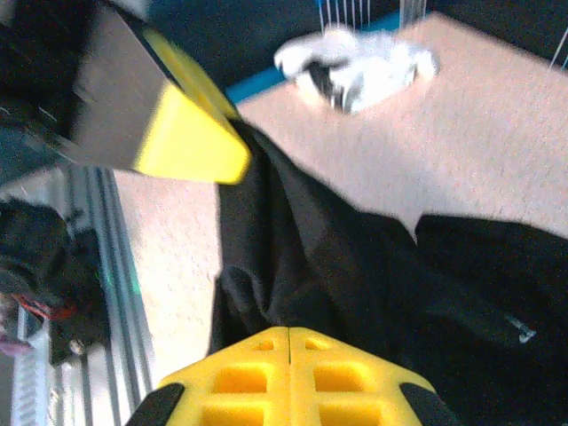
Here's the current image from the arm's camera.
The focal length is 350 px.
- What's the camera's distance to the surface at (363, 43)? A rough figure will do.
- Maybe 62 cm.
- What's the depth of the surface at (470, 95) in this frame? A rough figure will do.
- Close to 54 cm.
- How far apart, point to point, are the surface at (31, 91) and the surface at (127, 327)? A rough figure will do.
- The distance is about 35 cm.
